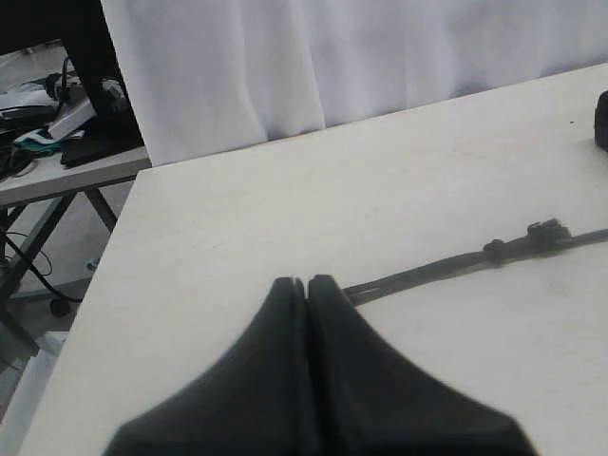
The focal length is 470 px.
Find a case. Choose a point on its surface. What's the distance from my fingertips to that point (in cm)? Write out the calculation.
Where the fingertips would meet: pixel (308, 331), depth ≈ 12.0 cm
Case: pixel (600, 118), depth ≈ 45.2 cm
Forward = object depth - fingertip depth = 45.2 - 12.0 = 33.2 cm
Right of the fingertips ≈ 28.4 cm
Down from the fingertips ≈ -11.7 cm
Distance = √(forward² + right² + down²) = √(33.2² + 28.4² + (-11.7)²) = 45.2 cm
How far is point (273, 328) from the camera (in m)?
0.088
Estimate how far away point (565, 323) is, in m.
0.324
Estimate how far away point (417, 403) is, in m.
0.061
